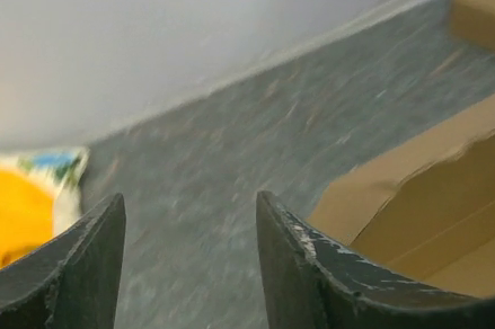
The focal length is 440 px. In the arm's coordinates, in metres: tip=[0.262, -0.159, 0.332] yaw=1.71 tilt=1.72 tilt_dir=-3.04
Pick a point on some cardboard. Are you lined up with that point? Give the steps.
Cardboard: at (447, 209)
Where the gripper would land if lowered straight down: below the picture
Offset right in the picture ≈ 0.159 m
Offset up in the picture ≈ 0.115 m
Picture right, in the arm's axes = (cos(yaw), sin(yaw)) = (cos(1.71), sin(1.71)) = (-0.139, 0.990)
Picture up, in the arm's axes = (-sin(yaw), cos(yaw)) = (-0.990, -0.139)
Move = offset right · picture right + offset up · picture up = 0.159 · (-0.139, 0.990) + 0.115 · (-0.990, -0.139) = (-0.136, 0.141) m
Goal = tip + move = (0.262, -0.159) + (-0.136, 0.141) = (0.126, -0.018) m
Length of the move = √((-0.136)² + 0.141²) = 0.196 m
Lined up (within 0.02 m)? 0.196 ≥ 0.02, so no
